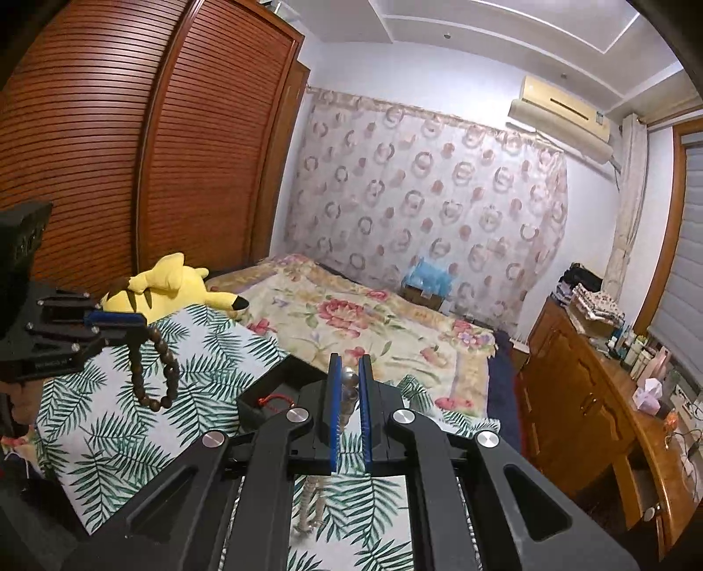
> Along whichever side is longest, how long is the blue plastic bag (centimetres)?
35.5 centimetres.
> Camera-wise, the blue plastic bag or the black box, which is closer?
The black box.
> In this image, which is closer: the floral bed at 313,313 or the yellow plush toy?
The yellow plush toy.
